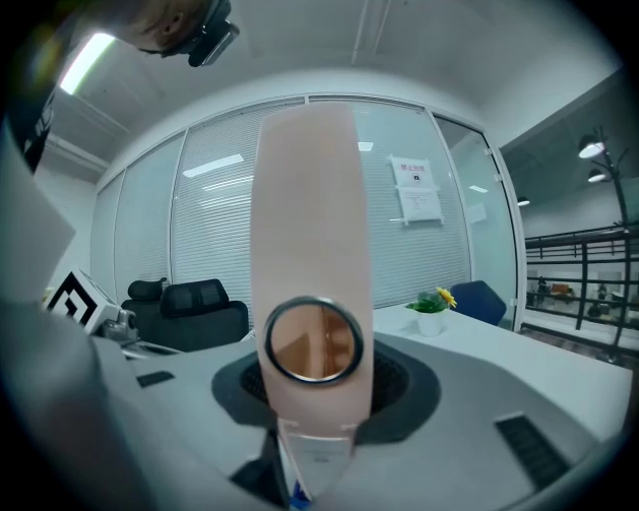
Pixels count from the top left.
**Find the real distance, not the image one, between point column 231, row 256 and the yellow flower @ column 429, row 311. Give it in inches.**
They're about 40.8 in apart.

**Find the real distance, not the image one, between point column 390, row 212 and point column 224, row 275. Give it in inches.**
They're about 43.8 in apart.

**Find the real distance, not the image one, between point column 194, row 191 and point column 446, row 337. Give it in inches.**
They're about 64.2 in apart.

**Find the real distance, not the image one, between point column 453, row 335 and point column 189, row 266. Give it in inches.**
They're about 57.4 in apart.

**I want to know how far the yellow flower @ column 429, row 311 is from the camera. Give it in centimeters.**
Its depth is about 44.0 cm.

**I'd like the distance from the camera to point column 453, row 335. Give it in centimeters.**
That's 39.5 cm.

